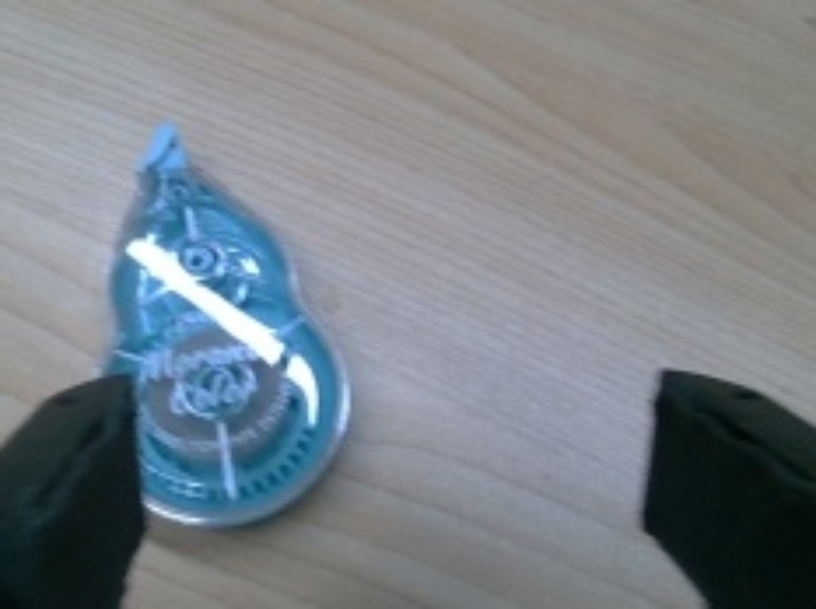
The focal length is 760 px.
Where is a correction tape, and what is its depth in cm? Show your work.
Location: (229, 358)
Edge pixels: (109, 354), (297, 297)
Apparent size = √((297 - 109)² + (354 - 297)²) = 196 px
Physical size ≈ 4.1 cm
Distance = focal length · physical size / apparent size = 760 · 4.1 / 196 = 15.9 cm
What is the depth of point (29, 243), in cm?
18.0
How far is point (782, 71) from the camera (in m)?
0.205
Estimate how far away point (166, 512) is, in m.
0.149
